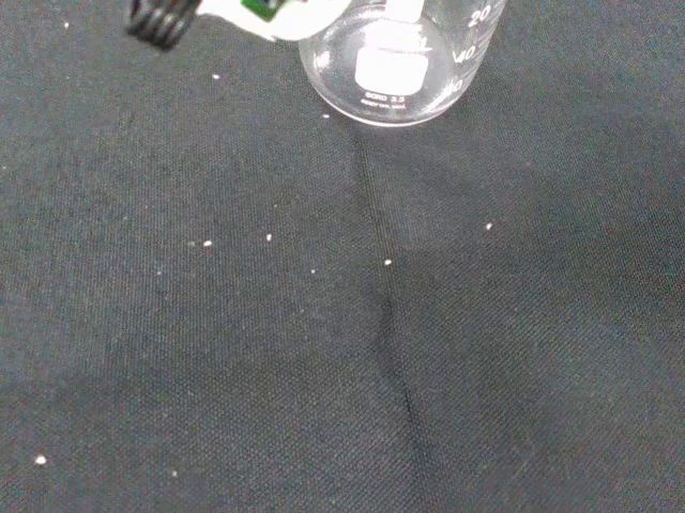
Seen from the camera, the spot at pixel x=210, y=487 lies at a depth of 127 mm.
When the spot at pixel x=370, y=470 and the spot at pixel x=515, y=280 are compared by camera distance, the farther is the spot at pixel x=515, y=280.
Of the spot at pixel x=562, y=109 and the spot at pixel x=221, y=229, the camera is farther from the spot at pixel x=562, y=109.
Measured from the camera, the spot at pixel x=227, y=265 is 152 mm away.
In the real scene, the spot at pixel x=370, y=470 and the spot at pixel x=221, y=229 are separated by 66 mm, point to point.
The spot at pixel x=489, y=356 lies at roughly 146 mm from the camera.
